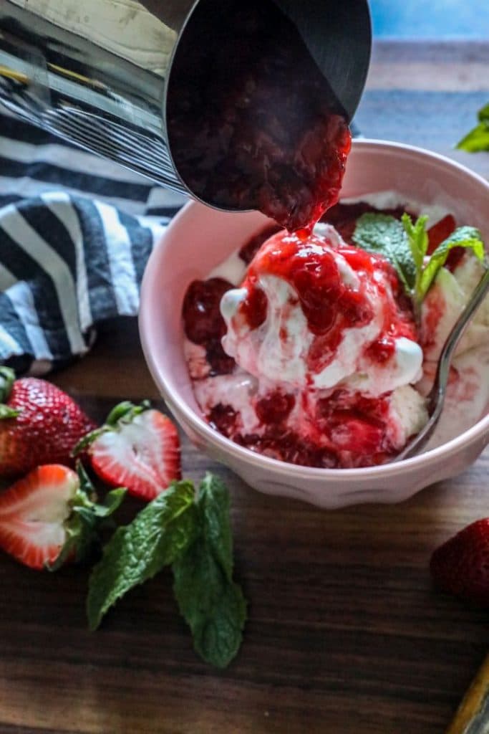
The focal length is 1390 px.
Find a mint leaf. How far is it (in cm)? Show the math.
Pixel: (211, 580)
Edge pixels: (208, 474), (217, 666)
Size in the image = √((217 - 208)² + (666 - 474)²) = 192 px
Actual size ≈ 6.8 cm
Depth = focal length × actual size / size in the image = 1390 × 6.8 / 192 = 49.2 cm
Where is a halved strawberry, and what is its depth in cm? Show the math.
Pixel: (135, 450)
Edge pixels: (99, 429), (180, 478)
Size in the image = √((180 - 99)² + (478 - 429)²) = 95 px
Actual size ≈ 3.6 cm
Depth = focal length × actual size / size in the image = 1390 × 3.6 / 95 = 52.7 cm
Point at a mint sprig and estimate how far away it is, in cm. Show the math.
Pixel: (189, 559)
Edge pixels: (147, 505), (232, 659)
Size in the image = √((232 - 147)² + (659 - 505)²) = 176 px
Actual size ≈ 6.3 cm
Depth = focal length × actual size / size in the image = 1390 × 6.3 / 176 = 49.8 cm
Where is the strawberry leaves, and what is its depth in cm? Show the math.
Pixel: (86, 520)
Edge pixels: (56, 570), (113, 489)
Size in the image = √((113 - 56)² + (570 - 489)²) = 99 px
Actual size ≈ 3.6 cm
Depth = focal length × actual size / size in the image = 1390 × 3.6 / 99 = 50.5 cm
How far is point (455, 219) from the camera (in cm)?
53.4
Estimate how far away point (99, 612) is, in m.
0.49
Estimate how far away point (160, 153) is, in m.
0.42
